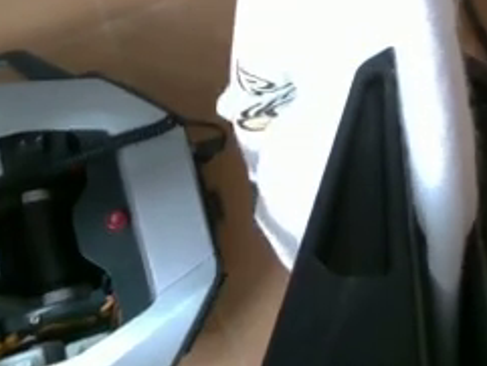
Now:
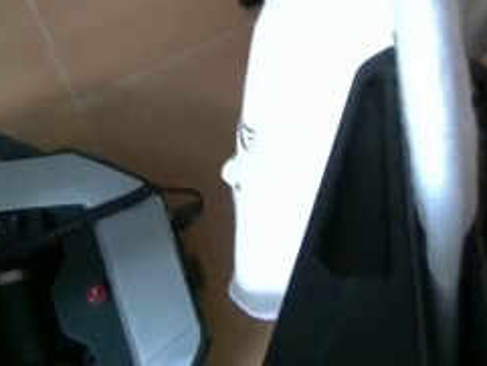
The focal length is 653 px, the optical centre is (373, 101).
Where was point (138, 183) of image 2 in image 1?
[162, 113]
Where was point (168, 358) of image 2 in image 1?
[184, 289]
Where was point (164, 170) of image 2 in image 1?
[190, 102]
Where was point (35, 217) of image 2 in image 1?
[60, 139]
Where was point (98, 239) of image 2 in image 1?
[120, 167]
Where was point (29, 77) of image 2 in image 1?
out of view
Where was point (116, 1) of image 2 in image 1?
out of view
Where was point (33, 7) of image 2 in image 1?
out of view
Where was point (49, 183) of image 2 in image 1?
[74, 106]
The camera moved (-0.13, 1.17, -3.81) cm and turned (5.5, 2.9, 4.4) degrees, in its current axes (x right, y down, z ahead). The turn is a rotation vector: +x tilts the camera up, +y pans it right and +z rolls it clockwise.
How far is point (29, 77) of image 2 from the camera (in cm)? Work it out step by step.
Match in image 1: out of view, so can't triangulate
Estimated depth: about 128.3 cm
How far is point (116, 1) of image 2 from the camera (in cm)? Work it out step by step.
Match in image 1: out of view, so can't triangulate
Estimated depth: about 136.8 cm
